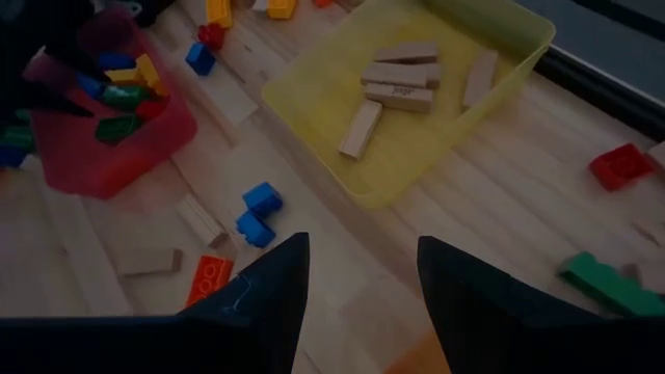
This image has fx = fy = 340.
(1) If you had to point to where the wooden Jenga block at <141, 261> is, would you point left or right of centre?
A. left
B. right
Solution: A. left
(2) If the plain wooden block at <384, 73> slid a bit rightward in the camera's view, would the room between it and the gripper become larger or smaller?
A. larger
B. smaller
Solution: A. larger
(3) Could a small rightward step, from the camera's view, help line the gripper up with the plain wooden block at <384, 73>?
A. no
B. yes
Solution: B. yes
